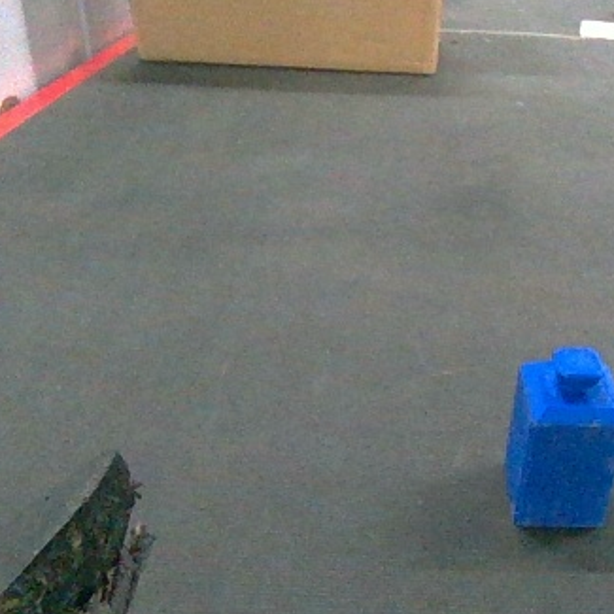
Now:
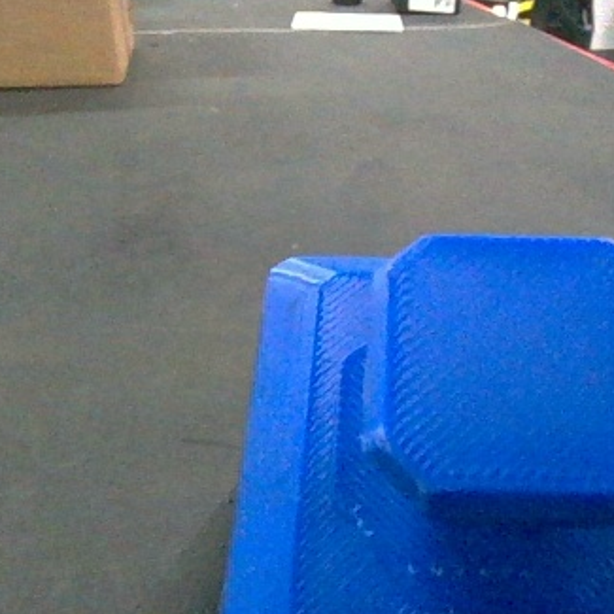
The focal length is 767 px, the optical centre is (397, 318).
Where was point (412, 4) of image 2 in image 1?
out of view
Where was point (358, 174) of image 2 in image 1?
out of view
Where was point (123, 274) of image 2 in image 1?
[466, 233]
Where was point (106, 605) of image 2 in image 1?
[499, 479]
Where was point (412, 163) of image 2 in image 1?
out of view
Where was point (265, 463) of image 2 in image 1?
moved
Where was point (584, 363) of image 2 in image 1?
out of view
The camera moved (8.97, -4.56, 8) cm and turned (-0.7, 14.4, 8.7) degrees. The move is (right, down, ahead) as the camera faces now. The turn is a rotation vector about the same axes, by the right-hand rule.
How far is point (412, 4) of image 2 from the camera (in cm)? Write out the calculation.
Same point in image 1: out of view, so can't triangulate
Depth by eye ≈ 156.9 cm
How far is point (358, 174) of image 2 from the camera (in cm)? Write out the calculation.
Same point in image 1: out of view, so can't triangulate
Depth by eye ≈ 79.0 cm
